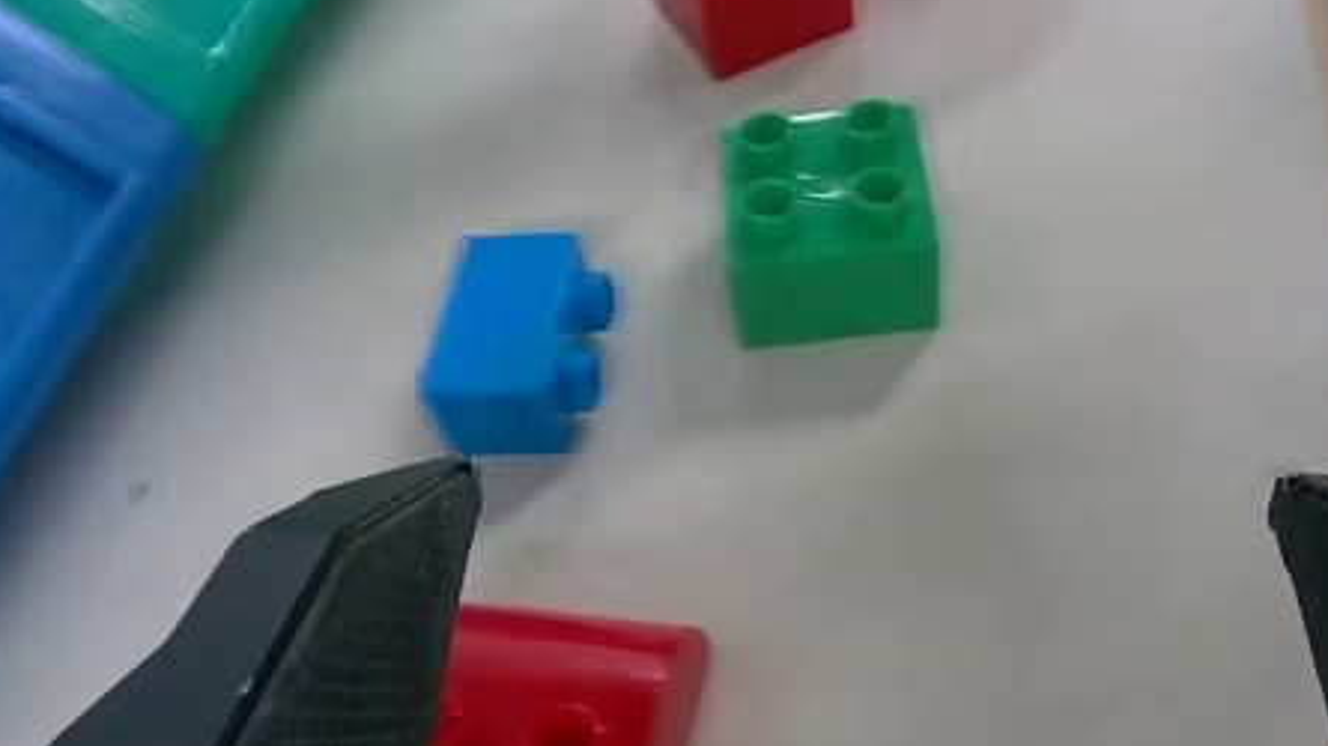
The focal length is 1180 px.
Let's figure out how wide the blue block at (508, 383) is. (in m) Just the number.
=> 0.024
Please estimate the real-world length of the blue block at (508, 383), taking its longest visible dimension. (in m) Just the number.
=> 0.035
